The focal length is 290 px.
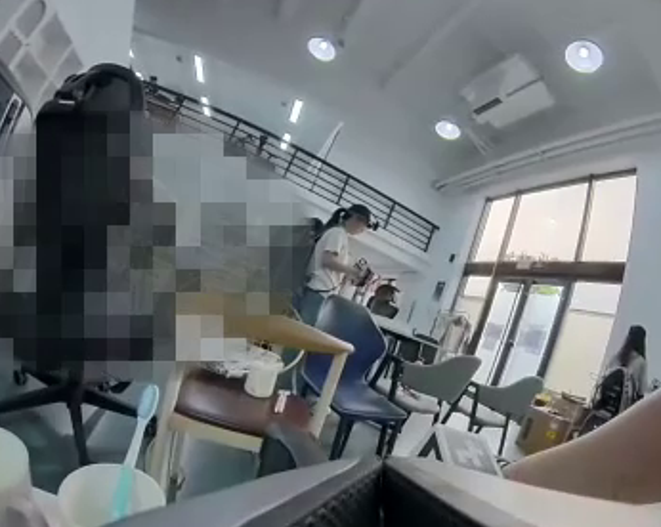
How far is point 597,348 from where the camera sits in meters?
2.744

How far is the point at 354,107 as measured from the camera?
20.109ft

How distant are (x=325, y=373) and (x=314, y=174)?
5.529 metres

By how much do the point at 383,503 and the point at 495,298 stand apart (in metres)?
5.578

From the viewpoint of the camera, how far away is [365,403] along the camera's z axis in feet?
3.575

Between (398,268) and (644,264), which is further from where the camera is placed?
(398,268)

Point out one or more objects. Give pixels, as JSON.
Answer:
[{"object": "teal toothbrush", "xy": [140, 422]}, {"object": "cup", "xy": [104, 495]}]

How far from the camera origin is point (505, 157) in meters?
4.878

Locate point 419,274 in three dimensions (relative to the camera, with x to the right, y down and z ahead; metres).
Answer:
(2.084, 0.220, 6.607)

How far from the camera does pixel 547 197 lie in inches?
178.17

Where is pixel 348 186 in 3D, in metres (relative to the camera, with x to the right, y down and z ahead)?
(0.374, -1.701, 6.357)

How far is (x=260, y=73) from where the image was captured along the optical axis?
5.730m

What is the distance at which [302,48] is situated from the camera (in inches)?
217.32

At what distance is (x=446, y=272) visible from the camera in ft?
19.430

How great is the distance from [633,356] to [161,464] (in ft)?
10.212

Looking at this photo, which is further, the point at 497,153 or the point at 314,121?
the point at 314,121

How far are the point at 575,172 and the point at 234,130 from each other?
652.4 cm

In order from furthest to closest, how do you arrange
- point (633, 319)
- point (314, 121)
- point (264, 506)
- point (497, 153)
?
point (314, 121) → point (497, 153) → point (633, 319) → point (264, 506)
